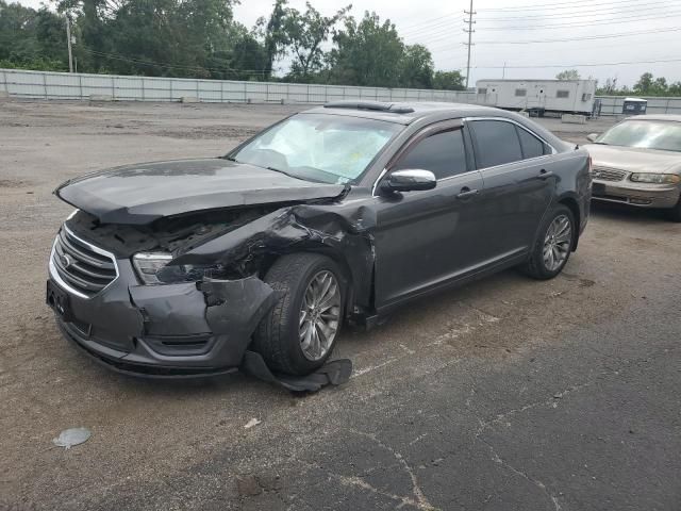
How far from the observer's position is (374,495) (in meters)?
2.85

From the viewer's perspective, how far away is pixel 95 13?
69.0 m

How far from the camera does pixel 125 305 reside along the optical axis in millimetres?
3250

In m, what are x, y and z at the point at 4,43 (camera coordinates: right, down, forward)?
(-37.24, -23.55, 66.38)

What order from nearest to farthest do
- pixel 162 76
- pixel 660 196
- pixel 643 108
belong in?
1. pixel 660 196
2. pixel 643 108
3. pixel 162 76

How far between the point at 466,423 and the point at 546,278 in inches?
120

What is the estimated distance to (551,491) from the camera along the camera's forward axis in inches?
117

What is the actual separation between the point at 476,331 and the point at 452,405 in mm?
1256

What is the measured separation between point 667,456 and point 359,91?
5744 centimetres

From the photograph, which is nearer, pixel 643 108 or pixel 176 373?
pixel 176 373

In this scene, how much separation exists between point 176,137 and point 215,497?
1724cm

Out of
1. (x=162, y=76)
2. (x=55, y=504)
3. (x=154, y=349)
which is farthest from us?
(x=162, y=76)

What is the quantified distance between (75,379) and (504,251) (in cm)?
368

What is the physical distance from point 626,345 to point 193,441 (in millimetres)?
3424

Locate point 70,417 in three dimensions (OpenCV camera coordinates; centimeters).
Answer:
(-149, 90, 331)

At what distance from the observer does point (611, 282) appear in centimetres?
633

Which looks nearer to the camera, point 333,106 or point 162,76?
point 333,106

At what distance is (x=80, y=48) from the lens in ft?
209

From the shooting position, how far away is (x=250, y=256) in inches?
138

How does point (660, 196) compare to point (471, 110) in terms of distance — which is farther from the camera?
point (660, 196)

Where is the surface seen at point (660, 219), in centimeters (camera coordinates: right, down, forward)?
(517, -58, 967)

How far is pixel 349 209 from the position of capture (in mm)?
4004

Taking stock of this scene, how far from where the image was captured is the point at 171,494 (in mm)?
2770
